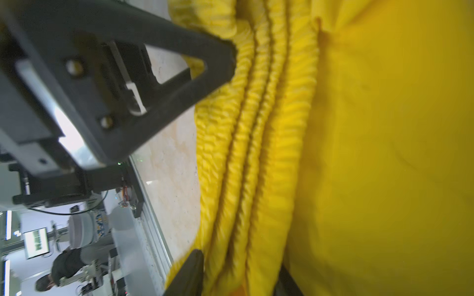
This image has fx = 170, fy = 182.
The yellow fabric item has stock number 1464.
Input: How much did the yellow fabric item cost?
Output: Can't tell from the photo
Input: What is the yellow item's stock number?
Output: The yellow item's stock number is 1464.
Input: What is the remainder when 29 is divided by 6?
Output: It's 5
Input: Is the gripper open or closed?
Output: The gripper looks open, with its finger tips apart.
Input: Does reaching the shorts at pixel (384, 154) mean moving the hand left or right?
Output: With the gripper as reference, the shorts at pixel (384, 154) sit to the right.
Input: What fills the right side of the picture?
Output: Yellow fabric with a gathered band
